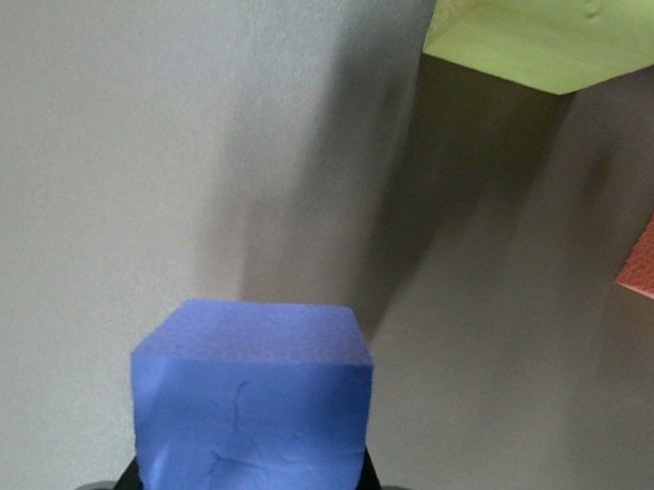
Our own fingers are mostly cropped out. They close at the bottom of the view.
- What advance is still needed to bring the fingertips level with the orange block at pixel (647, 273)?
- 0.046 meters from the fingertips.
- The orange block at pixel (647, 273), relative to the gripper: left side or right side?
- Right.
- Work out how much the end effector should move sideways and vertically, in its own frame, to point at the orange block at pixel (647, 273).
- It's 0.166 meters right and 0.067 meters up in the gripper's frame.
